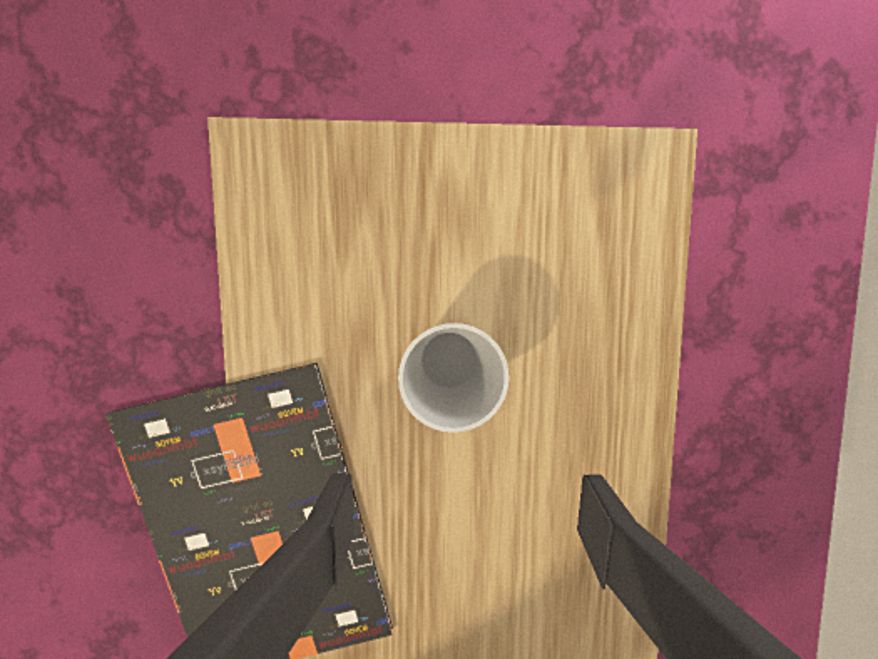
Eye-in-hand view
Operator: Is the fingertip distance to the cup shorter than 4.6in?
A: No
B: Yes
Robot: A
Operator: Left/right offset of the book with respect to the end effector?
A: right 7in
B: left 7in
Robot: B
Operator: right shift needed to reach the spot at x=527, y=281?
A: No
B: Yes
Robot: B
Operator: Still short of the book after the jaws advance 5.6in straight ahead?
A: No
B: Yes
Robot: B
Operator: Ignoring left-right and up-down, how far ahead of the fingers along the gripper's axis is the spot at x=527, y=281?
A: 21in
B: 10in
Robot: B
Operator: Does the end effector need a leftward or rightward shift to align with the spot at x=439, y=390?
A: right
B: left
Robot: B
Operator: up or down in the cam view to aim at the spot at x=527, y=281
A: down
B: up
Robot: B
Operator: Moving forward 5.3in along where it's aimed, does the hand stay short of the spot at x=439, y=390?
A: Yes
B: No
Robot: A
